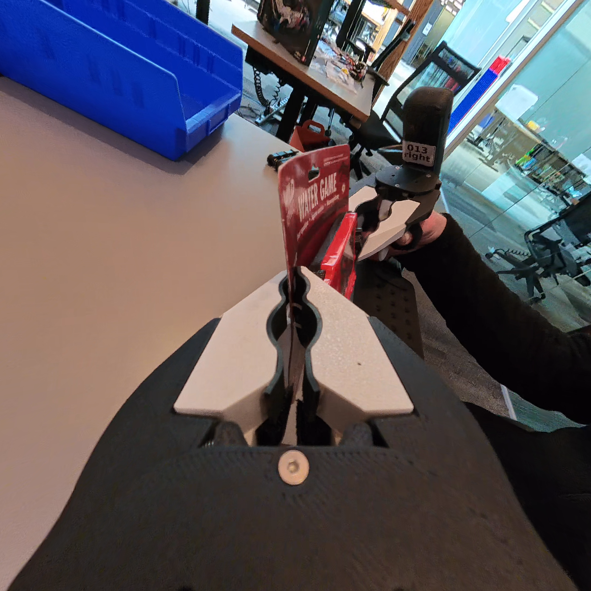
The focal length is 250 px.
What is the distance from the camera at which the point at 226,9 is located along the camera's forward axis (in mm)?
3510

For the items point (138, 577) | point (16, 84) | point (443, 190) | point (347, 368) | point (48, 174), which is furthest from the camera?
point (443, 190)

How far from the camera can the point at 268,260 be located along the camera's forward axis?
12.36 inches

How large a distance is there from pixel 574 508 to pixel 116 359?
16.09 inches

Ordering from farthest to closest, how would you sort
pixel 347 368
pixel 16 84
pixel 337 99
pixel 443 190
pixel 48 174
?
pixel 443 190 → pixel 337 99 → pixel 16 84 → pixel 48 174 → pixel 347 368

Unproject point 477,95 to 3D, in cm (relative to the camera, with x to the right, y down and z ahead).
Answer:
(259.1, -284.0, 352.3)

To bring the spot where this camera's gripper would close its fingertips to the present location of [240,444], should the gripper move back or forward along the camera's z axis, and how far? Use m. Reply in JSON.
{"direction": "back", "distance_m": 0.096}

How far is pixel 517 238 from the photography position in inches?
134.67

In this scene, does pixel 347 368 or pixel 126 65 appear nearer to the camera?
pixel 347 368

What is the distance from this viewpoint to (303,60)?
4.105 feet

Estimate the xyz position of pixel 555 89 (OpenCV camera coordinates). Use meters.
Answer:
(2.412, -1.918, 2.304)

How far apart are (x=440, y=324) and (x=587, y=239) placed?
59.78 inches

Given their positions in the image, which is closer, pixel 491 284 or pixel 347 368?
pixel 347 368

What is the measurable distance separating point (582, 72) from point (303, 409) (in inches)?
145.27

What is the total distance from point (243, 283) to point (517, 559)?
0.264 metres

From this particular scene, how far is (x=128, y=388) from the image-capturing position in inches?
7.33

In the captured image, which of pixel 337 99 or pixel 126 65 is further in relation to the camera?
pixel 337 99

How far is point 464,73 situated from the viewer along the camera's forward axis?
167.5 cm

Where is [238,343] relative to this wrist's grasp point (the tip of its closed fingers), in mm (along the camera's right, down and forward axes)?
(-19, 32, -68)

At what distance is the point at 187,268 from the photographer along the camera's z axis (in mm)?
261

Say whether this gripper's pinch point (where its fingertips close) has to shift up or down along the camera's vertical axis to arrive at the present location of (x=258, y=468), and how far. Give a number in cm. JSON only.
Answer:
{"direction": "down", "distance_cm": 5.0}

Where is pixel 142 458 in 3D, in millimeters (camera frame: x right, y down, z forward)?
(-33, 36, 54)

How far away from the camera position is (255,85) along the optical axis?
5.541 feet

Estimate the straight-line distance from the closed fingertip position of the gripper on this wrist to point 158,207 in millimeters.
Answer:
227

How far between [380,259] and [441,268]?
13.3 centimetres

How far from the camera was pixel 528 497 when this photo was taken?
24.3 centimetres

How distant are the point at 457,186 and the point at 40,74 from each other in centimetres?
467.7
